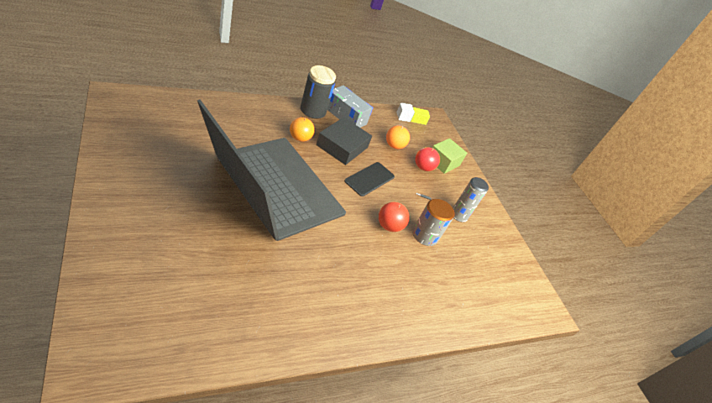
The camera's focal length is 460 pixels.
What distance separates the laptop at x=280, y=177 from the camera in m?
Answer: roughly 1.21 metres
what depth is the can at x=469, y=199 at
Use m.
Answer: roughly 1.24 metres
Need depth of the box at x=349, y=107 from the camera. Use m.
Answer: roughly 1.42 metres
